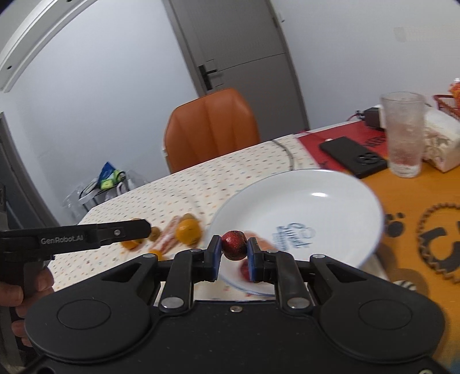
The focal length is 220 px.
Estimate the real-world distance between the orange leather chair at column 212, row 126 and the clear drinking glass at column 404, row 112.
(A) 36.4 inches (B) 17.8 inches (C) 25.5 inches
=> (A)
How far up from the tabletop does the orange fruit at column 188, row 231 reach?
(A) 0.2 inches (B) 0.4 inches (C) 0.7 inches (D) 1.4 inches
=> (D)
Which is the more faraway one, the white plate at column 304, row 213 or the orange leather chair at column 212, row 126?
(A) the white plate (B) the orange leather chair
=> (B)
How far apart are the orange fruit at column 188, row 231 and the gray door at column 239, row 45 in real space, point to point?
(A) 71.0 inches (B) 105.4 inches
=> (A)
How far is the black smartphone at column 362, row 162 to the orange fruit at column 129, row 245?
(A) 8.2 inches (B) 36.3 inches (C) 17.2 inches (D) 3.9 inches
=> (C)
